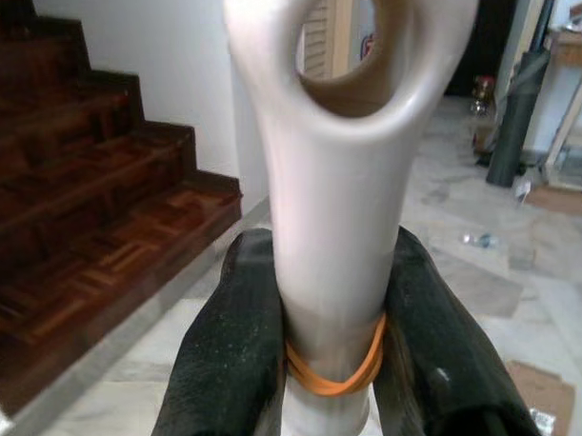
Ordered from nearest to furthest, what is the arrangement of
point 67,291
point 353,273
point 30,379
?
point 353,273 → point 30,379 → point 67,291

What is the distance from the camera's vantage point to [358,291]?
6.4 centimetres

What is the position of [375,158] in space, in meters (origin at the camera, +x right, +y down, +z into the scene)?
(0.017, -0.012, 0.077)

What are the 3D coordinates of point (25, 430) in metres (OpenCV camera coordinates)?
(-0.551, 0.442, 0.810)

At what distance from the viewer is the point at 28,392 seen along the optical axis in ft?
2.631

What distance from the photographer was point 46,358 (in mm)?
818

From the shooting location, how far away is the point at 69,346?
85.9 cm

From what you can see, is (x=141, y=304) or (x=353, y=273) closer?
(x=353, y=273)

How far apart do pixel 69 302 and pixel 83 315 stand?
6.0 centimetres

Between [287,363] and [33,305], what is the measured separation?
1045 millimetres

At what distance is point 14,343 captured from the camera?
0.825 m

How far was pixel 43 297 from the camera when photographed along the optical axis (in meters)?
0.928

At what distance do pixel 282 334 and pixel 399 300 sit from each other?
2.2 cm

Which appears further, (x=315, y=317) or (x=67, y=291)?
(x=67, y=291)

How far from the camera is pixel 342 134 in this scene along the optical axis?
76 millimetres

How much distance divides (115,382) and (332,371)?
40.90 inches

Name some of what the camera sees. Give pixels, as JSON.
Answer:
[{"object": "white broom handle", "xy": [339, 184]}]

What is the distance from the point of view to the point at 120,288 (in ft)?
3.178
